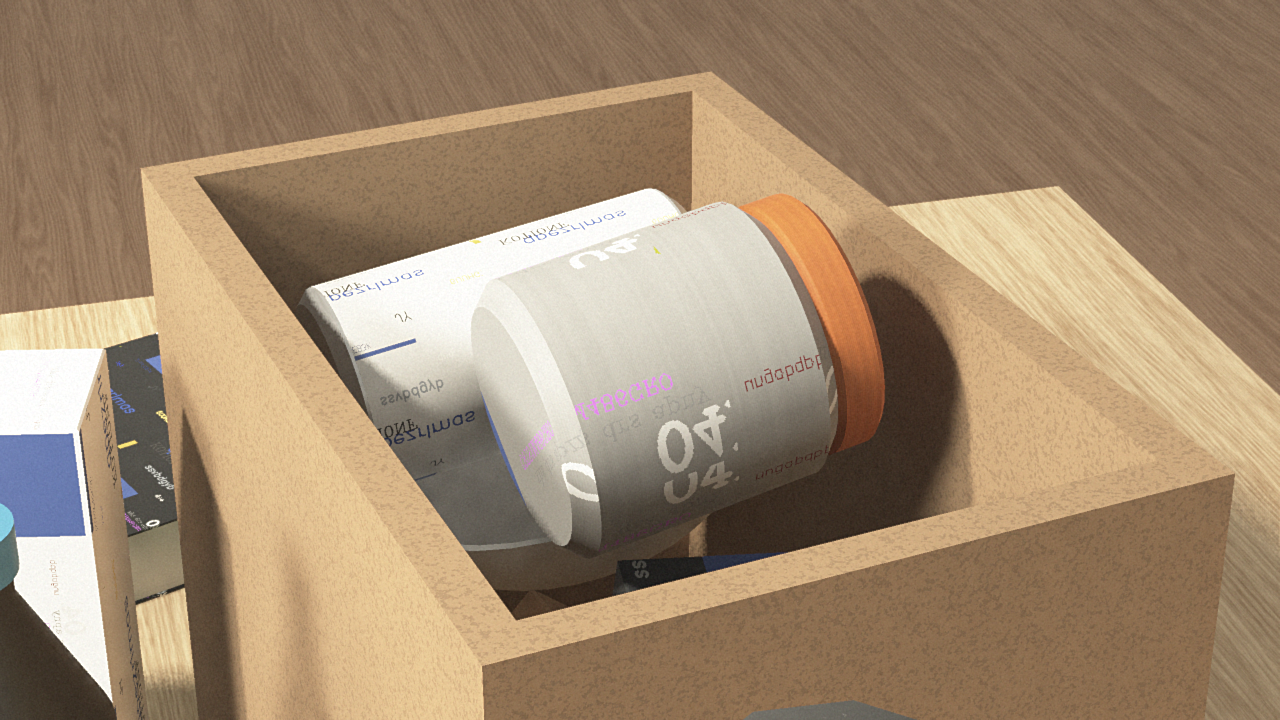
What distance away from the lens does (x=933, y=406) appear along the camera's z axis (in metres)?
0.730

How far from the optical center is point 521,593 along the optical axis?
90.8 centimetres

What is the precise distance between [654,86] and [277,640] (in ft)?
0.775

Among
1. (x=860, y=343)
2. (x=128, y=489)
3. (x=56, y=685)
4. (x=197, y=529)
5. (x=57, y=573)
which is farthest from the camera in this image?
(x=128, y=489)

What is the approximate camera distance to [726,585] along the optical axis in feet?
1.887

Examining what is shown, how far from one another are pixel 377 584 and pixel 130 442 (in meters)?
0.422

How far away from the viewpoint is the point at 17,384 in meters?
0.758

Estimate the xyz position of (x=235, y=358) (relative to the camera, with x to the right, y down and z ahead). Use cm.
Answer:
(-11.6, 0.0, 71.6)

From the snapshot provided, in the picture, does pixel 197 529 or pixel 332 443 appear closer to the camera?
pixel 332 443

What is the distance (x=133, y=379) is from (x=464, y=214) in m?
0.285

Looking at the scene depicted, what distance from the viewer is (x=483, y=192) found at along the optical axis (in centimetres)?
82.9

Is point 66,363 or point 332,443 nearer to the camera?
point 332,443

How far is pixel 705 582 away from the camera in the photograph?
1.891 feet

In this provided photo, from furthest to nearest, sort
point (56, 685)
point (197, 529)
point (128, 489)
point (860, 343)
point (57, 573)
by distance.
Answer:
point (128, 489) → point (197, 529) → point (57, 573) → point (860, 343) → point (56, 685)

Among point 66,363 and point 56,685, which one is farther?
point 66,363

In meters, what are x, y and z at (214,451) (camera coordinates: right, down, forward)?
(-0.131, 0.028, 0.770)

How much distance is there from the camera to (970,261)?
123.4 centimetres

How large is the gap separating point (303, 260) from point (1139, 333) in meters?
0.493

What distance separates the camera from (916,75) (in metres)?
3.177

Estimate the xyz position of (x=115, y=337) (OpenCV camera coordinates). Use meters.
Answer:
(-0.245, -0.010, 1.165)

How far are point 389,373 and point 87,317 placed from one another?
1.603ft

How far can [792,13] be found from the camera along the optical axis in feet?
11.090

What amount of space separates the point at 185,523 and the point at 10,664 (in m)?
0.215
